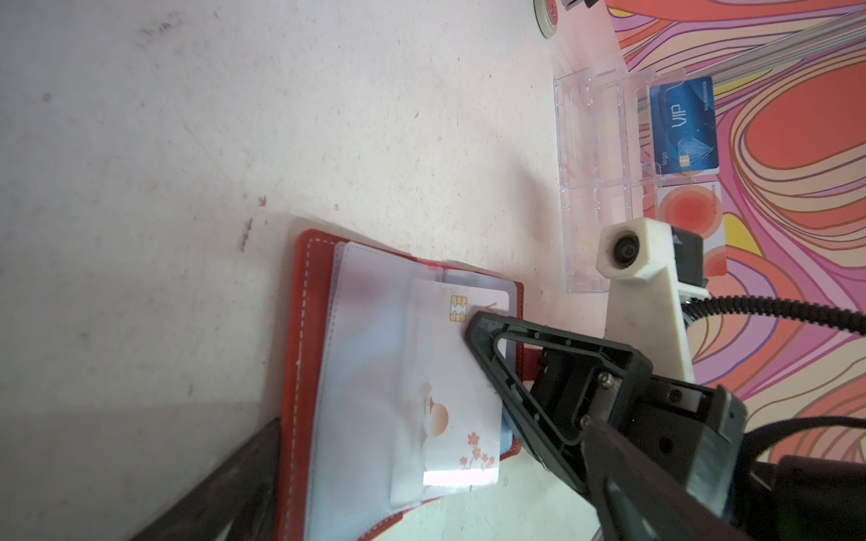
Gripper tips nearest to the red-circle card at 688,211 or the pale credit card at 463,384? Answer: The jaws are nearer to one of the red-circle card at 688,211 and the pale credit card at 463,384, namely the pale credit card.
Gripper tips nearest to the holder at 300,328 or the blue credit card at 686,126? Answer: The jaws are nearer to one of the holder at 300,328 and the blue credit card at 686,126, namely the holder.
